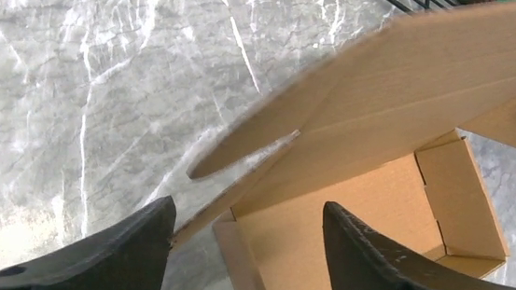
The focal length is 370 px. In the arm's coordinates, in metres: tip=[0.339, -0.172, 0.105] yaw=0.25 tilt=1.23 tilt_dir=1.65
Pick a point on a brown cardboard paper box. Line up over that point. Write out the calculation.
Brown cardboard paper box: pixel (419, 195)
Going straight down, the gripper lands at: (189, 231)
Gap right in the image: about 0.188 m
Gap up in the image: about 0.040 m
Image right, in the arm's axes = (cos(yaw), sin(yaw)) = (cos(0.25), sin(0.25)) = (0.969, 0.247)
Image up, in the arm's axes = (-sin(yaw), cos(yaw)) = (-0.247, 0.969)
Move = gap right * image right + gap up * image up = 0.188 * (0.969, 0.247) + 0.040 * (-0.247, 0.969) = (0.172, 0.085) m
New position = tip + move = (0.339, -0.172) + (0.172, 0.085) = (0.511, -0.087) m
Distance to move = sqrt(0.172^2 + 0.085^2) = 0.192 m
Lined up already (within 0.02 m)? 0.192 >= 0.02, so no
